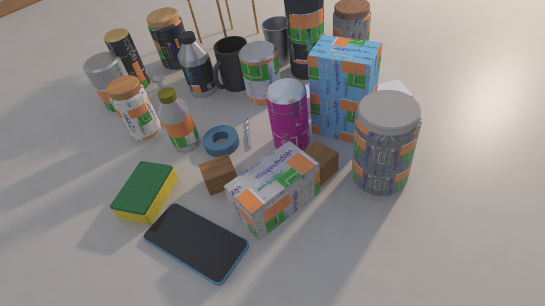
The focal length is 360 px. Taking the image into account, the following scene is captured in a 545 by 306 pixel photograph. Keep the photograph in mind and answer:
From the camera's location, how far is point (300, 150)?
547 millimetres

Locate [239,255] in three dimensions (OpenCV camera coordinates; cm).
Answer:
(-4.7, 14.6, 51.4)

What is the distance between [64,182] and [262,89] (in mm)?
409

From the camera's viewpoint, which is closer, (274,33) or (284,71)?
(274,33)

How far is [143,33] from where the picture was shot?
1.031 m

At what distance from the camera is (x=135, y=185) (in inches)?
23.30

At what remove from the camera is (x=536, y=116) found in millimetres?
633

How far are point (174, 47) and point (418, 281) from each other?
688 mm

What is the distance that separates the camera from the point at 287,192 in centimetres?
51.3

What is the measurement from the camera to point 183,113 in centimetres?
62.3

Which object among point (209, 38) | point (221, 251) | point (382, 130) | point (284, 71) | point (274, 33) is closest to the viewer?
point (382, 130)

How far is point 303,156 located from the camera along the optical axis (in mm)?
538

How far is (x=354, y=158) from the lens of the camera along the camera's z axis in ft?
1.780

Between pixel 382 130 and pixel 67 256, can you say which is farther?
pixel 67 256

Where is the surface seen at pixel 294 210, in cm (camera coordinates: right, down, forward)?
(3.3, 8.9, 55.5)

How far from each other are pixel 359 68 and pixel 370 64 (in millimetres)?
18

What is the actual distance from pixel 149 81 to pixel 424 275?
0.696 m
